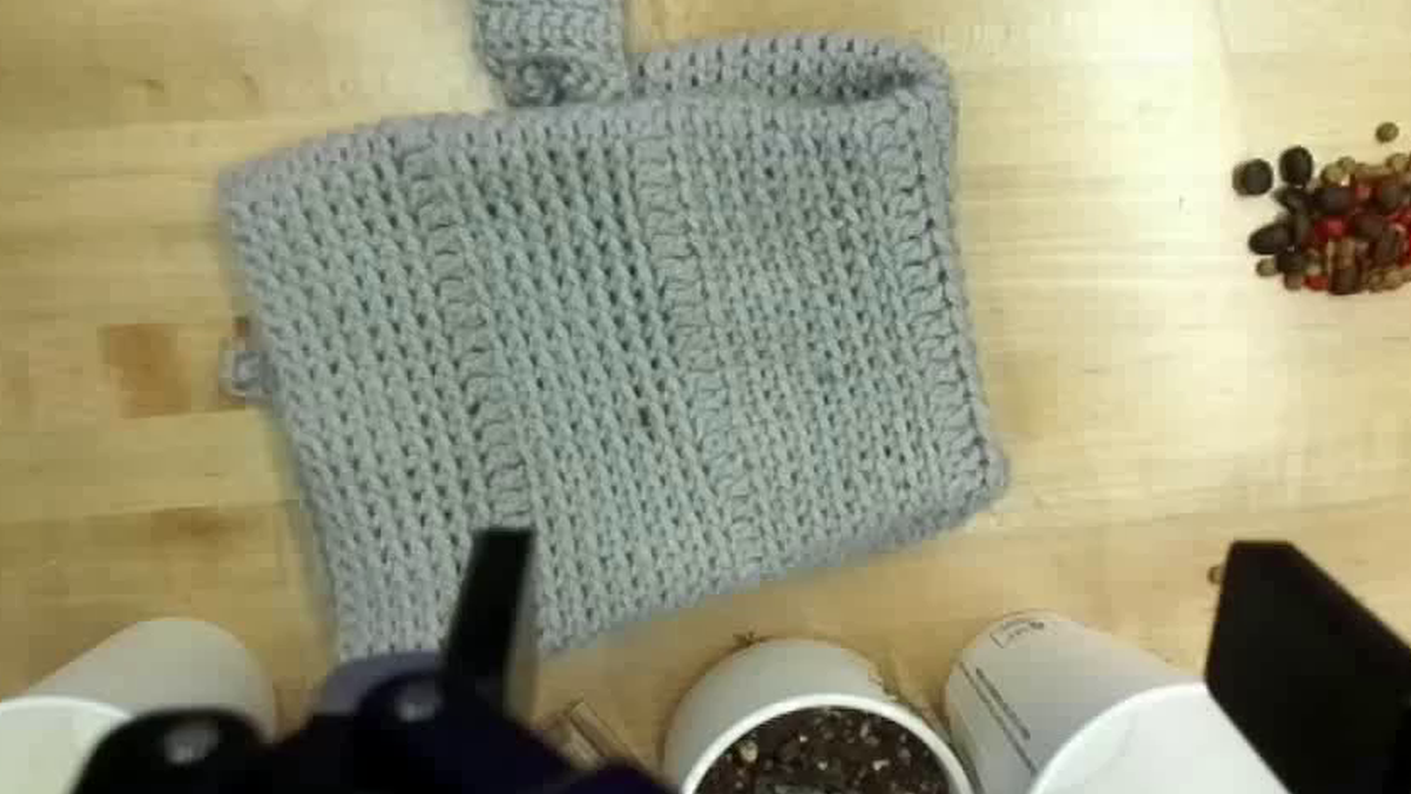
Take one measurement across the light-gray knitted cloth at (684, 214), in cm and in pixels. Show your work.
True size ≈ 20.4 cm
Edges: (231, 354), (953, 132)
Apparent size = √((953 - 231)² + (354 - 132)²) = 755 px
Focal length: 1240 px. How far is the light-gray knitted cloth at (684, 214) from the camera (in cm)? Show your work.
Distance from the camera = focal length · true size / apparent size = 1240 · 20.4 / 755 = 33.5 cm
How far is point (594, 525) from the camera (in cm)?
33.5
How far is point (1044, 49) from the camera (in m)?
0.345
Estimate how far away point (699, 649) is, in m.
0.369
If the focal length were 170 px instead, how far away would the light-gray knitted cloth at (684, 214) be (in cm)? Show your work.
Distance from the camera = focal length · true size / apparent size = 170 · 20.4 / 755 = 4.6 cm
